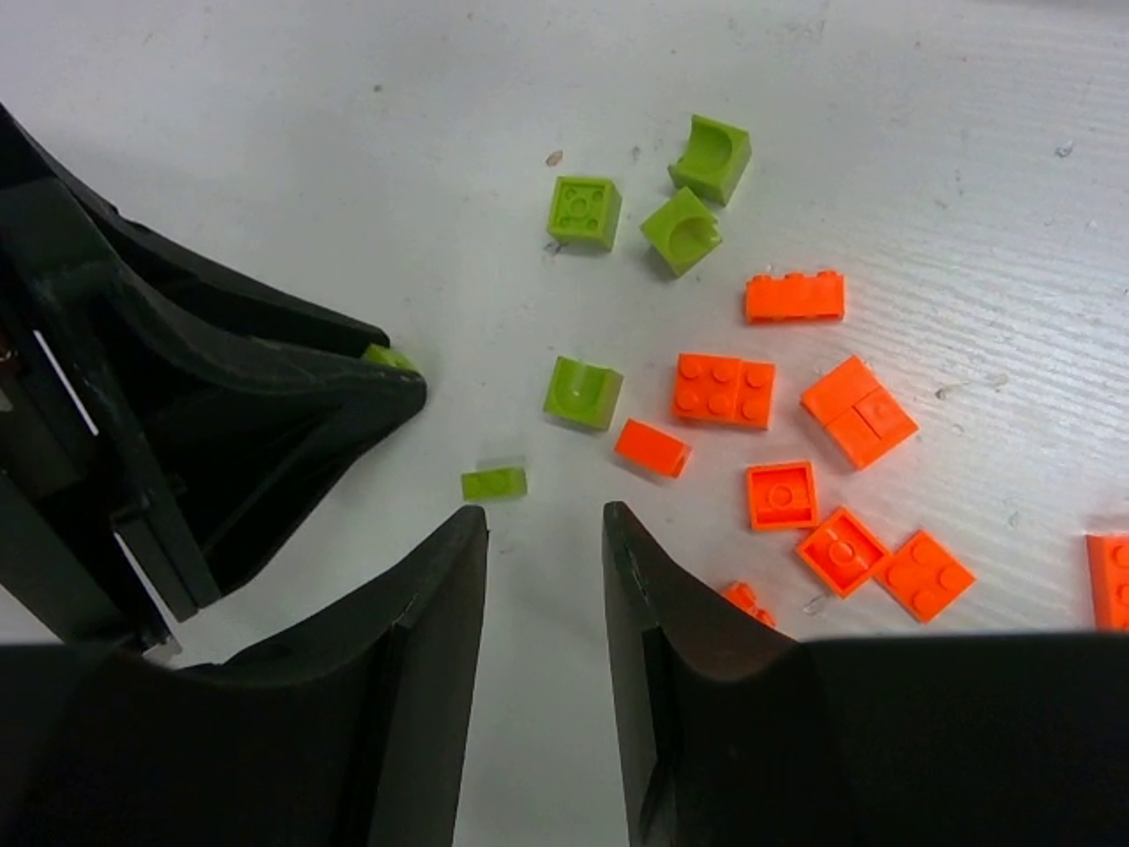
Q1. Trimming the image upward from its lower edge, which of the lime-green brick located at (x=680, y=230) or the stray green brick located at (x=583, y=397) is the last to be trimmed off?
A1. the lime-green brick

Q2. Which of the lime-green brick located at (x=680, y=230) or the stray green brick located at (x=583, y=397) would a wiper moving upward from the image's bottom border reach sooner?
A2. the stray green brick

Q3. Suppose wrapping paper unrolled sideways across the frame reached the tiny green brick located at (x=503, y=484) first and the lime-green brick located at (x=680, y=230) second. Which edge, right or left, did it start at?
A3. left

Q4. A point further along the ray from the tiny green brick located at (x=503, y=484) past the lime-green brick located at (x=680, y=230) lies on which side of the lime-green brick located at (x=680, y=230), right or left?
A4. right

